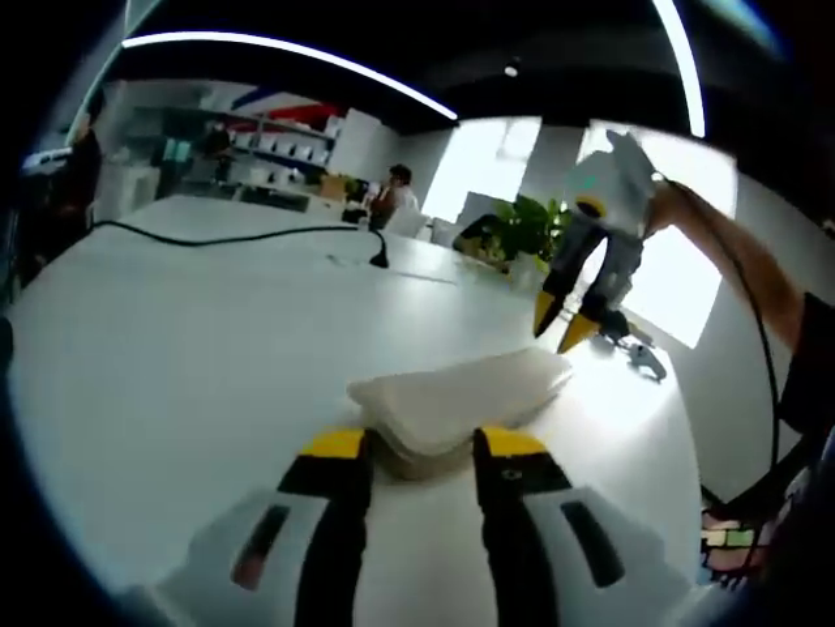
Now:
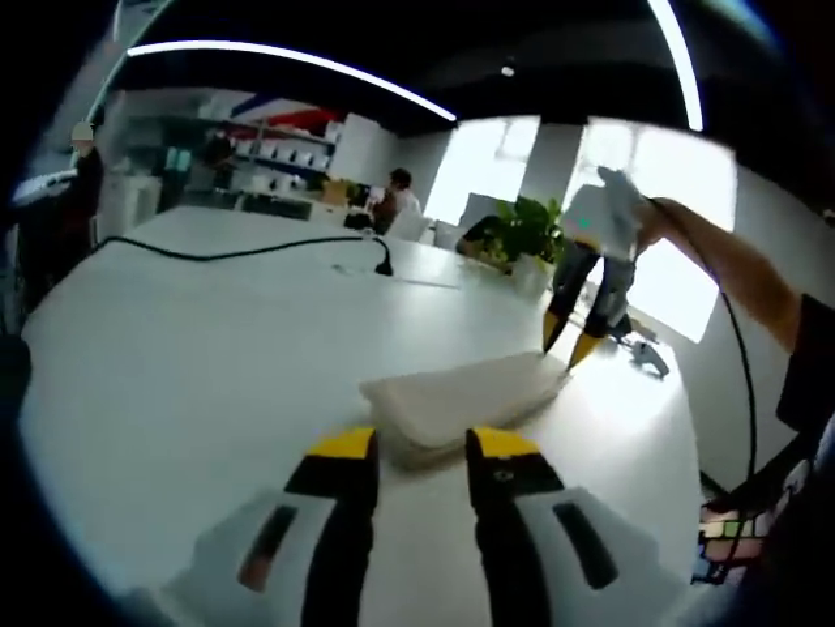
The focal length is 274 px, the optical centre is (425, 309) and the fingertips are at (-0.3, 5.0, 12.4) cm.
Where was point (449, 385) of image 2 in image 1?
[444, 384]
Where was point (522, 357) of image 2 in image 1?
[521, 354]
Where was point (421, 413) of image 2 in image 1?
[414, 415]
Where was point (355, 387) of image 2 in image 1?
[345, 388]
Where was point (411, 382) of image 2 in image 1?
[405, 381]
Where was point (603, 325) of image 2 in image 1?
[600, 308]
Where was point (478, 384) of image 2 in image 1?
[475, 383]
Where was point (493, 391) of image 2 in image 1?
[492, 390]
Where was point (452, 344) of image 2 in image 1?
[447, 341]
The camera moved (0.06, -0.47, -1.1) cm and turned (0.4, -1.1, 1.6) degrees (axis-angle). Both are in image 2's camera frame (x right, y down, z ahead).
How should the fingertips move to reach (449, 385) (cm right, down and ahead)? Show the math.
Same point in image 1: (444, 384)
Lens distortion: small
With the camera's turn undone = (444, 384) rotated by (-0.4, 1.1, -1.6) degrees = (451, 386)
Disparity in x = 451 − 449 = 2 px, too small to triangulate
Depth ≈ 16.4 cm
Right of the camera ≈ 1.5 cm
Down from the camera ≈ 4.7 cm
From the fingertips = (right, down, depth) − fingertips = (1.5, 4.7, 16.4) − (-0.3, 5.0, 12.4) = (1.8, -0.3, 4.0) cm
Between the fingers? no
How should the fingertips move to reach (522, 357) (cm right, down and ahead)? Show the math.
Same point in image 1: (521, 354)
Lens distortion: small
With the camera's turn undone = (521, 354) rotated by (-0.4, 1.1, -1.6) degrees = (528, 353)
Disparity in x = 528 − 522 = 6 px, too small to triangulate
Depth ≈ 25.2 cm
Right of the camera ≈ 9.5 cm
Down from the camera ≈ 4.6 cm
From the fingertips = (right, down, depth) − fingertips = (9.5, 4.6, 25.2) − (-0.3, 5.0, 12.4) = (9.8, -0.4, 12.8) cm
Between the fingers? no
